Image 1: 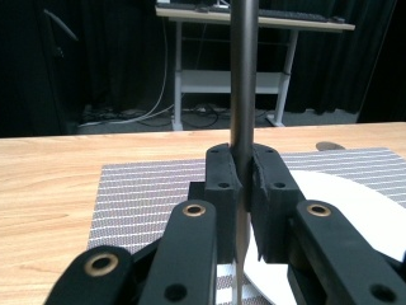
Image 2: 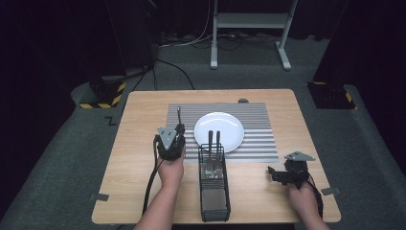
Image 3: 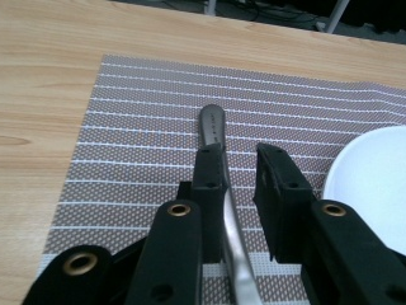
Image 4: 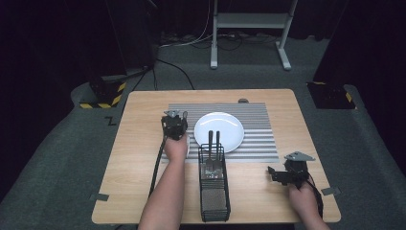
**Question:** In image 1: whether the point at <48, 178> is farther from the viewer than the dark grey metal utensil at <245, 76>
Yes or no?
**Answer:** yes

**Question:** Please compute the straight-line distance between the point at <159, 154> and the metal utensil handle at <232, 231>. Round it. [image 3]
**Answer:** approx 0.07 m

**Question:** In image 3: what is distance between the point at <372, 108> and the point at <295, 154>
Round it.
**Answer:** Looks like 0.10 m.

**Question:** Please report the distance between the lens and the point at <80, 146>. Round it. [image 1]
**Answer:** 0.40 m.

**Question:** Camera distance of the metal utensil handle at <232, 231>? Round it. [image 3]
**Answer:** Roughly 0.13 m.

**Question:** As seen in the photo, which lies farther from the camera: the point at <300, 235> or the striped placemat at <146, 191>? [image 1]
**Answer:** That would be the striped placemat at <146, 191>.

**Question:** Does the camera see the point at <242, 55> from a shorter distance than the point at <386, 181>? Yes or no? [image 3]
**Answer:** no

